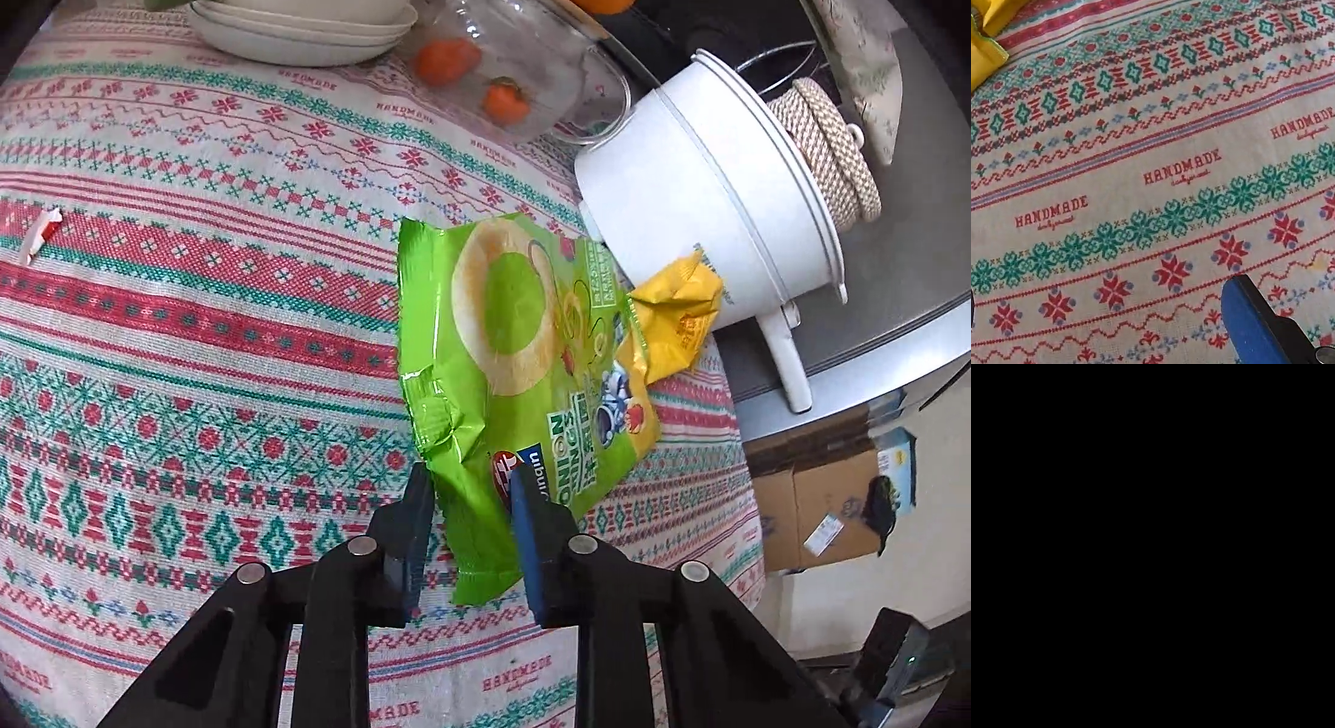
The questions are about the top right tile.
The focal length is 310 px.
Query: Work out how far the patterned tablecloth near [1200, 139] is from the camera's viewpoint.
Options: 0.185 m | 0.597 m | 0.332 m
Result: 0.185 m
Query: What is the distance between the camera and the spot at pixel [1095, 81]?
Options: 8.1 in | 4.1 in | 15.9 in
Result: 8.1 in
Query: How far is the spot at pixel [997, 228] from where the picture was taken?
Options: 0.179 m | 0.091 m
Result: 0.179 m
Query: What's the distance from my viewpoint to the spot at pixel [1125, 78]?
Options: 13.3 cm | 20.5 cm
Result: 20.5 cm
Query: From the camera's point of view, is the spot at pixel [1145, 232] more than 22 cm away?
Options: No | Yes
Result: No
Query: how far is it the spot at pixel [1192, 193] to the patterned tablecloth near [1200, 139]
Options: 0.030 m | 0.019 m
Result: 0.030 m
